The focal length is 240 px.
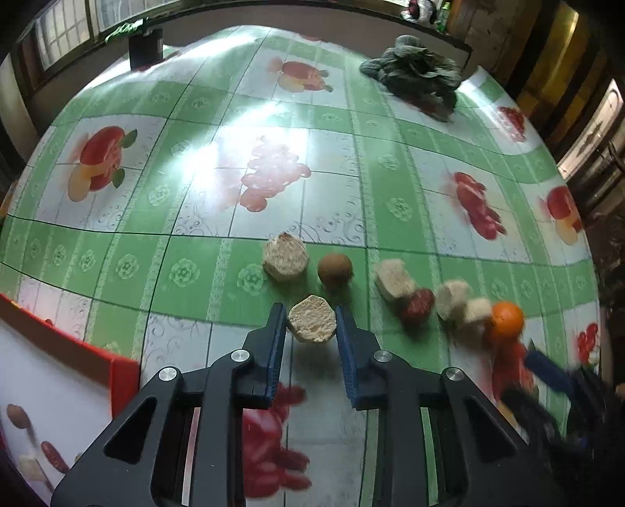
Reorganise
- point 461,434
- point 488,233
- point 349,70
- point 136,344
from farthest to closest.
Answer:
point 349,70, point 488,233, point 136,344, point 461,434

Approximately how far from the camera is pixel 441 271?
16.5 cm

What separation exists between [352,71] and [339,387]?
430 mm

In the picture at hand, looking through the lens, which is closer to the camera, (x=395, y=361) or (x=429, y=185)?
(x=395, y=361)

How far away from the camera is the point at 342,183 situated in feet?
0.63

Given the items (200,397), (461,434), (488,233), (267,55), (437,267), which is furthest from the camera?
(267,55)

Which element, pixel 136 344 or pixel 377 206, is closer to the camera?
pixel 136 344

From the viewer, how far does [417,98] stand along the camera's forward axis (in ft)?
1.00

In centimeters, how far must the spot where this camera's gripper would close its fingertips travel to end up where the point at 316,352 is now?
2.2

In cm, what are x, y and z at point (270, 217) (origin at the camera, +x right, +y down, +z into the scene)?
(-2.8, -2.7, 16.9)

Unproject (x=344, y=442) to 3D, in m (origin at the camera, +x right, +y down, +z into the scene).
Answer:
(0.020, 0.109, 0.107)

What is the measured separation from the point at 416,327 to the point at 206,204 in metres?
0.17

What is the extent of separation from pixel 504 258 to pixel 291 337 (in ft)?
0.69

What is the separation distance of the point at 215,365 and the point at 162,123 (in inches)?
9.70

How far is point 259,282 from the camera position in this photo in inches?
5.79

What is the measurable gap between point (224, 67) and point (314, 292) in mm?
307

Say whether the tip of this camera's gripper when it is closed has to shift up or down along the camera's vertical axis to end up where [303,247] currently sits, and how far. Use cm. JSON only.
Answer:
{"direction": "up", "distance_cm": 3.9}

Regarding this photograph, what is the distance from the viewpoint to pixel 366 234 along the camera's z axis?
0.17 m

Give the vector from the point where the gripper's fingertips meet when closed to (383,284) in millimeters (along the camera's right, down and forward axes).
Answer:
(45, -17, 11)

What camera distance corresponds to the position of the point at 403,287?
14.0cm

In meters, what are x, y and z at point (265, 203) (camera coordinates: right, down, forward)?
(-0.033, -0.038, 0.174)

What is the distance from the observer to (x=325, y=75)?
28.8 cm

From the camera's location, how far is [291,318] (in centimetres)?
11.2

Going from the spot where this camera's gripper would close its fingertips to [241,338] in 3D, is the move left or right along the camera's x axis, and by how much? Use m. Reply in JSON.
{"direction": "left", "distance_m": 0.039}

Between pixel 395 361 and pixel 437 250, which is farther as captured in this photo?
pixel 437 250

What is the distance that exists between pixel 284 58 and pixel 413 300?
0.37 m

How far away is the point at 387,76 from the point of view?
11.16 inches
